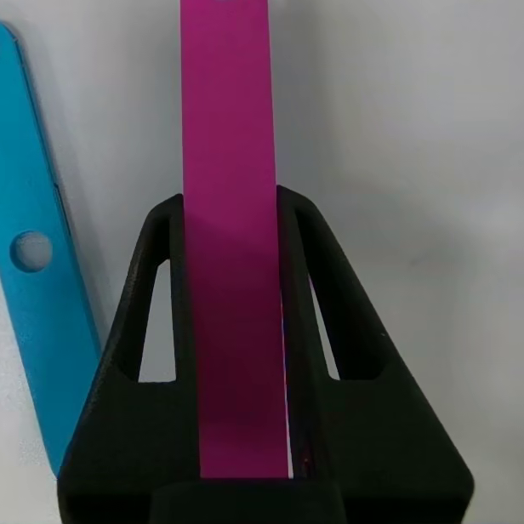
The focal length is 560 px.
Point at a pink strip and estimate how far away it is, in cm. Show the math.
Position in the image: (229, 162)
Endpoints: (184, 214), (276, 210)
Size in pixels = sqrt((276 - 184)^2 + (214 - 210)^2) = 92 px
Real size ≈ 2.0 cm
Depth = focal length * real size / size in pixels = 560 * 2.0 / 92 = 12.2 cm
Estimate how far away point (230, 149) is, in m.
0.120
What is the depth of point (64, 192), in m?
0.137
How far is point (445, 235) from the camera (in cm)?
14.0
